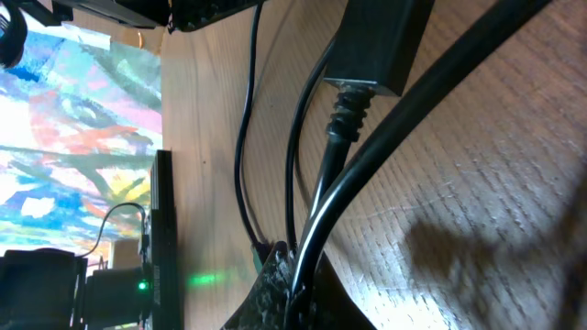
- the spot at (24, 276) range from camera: 29.5 cm
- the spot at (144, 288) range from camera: 34.0 cm
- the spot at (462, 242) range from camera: 8.4 cm
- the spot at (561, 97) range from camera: 6.8 cm
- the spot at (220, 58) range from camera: 29.3 cm
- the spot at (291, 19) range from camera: 17.8 cm
